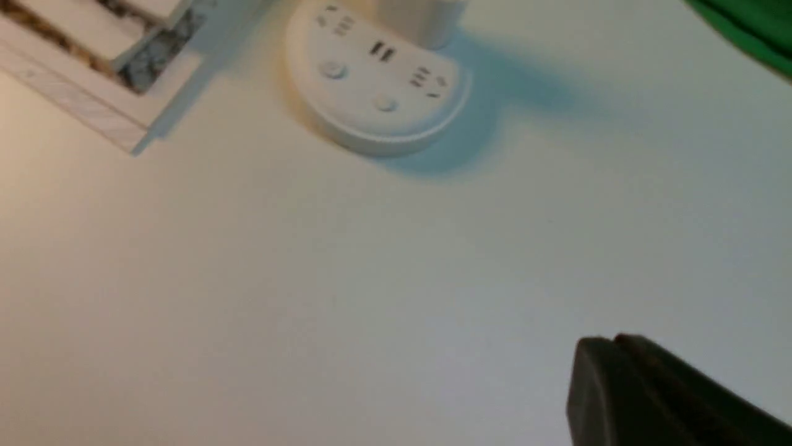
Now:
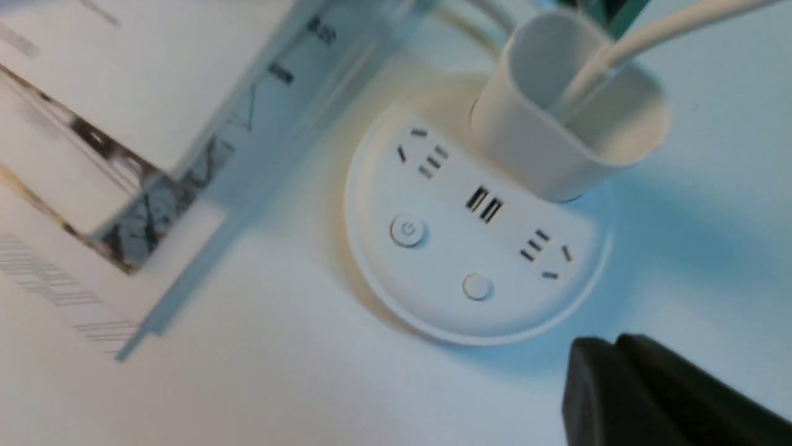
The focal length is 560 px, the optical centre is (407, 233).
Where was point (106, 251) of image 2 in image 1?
[121, 81]
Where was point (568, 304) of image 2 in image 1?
[441, 116]
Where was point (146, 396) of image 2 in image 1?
[153, 181]
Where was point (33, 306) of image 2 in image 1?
[68, 118]
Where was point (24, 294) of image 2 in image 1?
[62, 110]
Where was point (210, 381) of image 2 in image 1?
[198, 172]
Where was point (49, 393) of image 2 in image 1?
[82, 176]
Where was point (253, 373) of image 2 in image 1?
[229, 168]
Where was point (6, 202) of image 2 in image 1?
[47, 47]
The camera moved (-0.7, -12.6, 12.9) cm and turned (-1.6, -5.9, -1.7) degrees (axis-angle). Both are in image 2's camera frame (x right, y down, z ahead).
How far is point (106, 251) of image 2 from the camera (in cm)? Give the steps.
Same point in image 1: (121, 81)
Lens distortion: small
Without the rotation = (121, 81) rotated by (1.6, 5.9, 1.7) degrees = (193, 64)
Shift in y = 64 − 251 = -187 px
Pixels from centre = 64 − 233 = -169 px
Depth = (focal length × move down − pixels from centre × move ahead) / shift = (560 × (-12.6) − (-169) × 12.9) / (-187) = (-7056 − (-2180.1)) / (-187) = -4875.9 / (-187) = 26.1 cm
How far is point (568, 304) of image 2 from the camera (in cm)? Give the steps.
Same point in image 1: (441, 116)
Lens distortion: small
Without the rotation = (441, 116) rotated by (1.6, 5.9, 1.7) degrees = (504, 100)
Shift in y = 100 − 304 = -204 px
Pixels from centre = 100 − 233 = -133 px
Depth = (focal length × move down − pixels from centre × move ahead) / shift = (560 × (-12.6) − (-133) × 12.9) / (-204) = (-7056 − (-1715.7)) / (-204) = -5340.3 / (-204) = 26.2 cm
